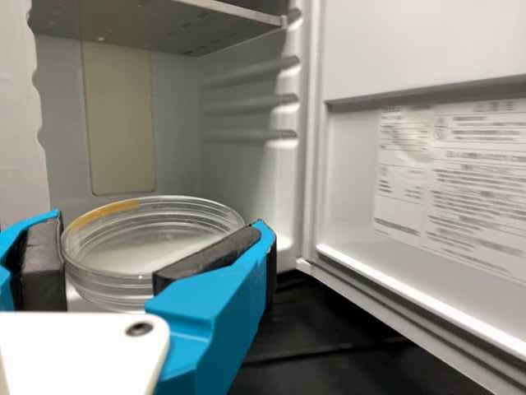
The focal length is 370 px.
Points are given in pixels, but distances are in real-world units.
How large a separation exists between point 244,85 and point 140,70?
7.34 inches

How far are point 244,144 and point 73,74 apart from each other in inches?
10.88

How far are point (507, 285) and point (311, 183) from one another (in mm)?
252

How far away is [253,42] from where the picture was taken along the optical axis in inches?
20.87

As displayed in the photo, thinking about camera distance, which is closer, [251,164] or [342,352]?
[342,352]

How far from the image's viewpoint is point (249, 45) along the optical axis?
54.0 centimetres

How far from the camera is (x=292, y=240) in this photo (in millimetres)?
511

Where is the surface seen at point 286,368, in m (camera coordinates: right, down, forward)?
(0.026, 0.168, 0.361)

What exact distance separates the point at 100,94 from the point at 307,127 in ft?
1.130

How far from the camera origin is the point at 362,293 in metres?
0.393

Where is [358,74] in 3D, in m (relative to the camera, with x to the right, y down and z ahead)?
(0.098, -0.119, 0.367)

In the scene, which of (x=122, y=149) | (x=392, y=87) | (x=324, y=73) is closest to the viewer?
(x=392, y=87)

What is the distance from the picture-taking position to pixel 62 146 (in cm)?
57.1

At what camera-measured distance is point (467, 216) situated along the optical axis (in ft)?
0.888

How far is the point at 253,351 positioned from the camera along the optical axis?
39.1cm

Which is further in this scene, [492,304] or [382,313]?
[382,313]

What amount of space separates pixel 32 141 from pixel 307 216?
0.318 meters

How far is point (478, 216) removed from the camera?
0.262 meters

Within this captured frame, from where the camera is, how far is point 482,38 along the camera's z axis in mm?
251

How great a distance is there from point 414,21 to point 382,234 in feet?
0.613

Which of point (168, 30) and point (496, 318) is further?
point (168, 30)

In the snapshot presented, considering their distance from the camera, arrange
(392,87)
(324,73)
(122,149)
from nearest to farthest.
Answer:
(392,87) < (324,73) < (122,149)

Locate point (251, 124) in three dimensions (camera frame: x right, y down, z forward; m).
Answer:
(-0.013, -0.109, 0.570)
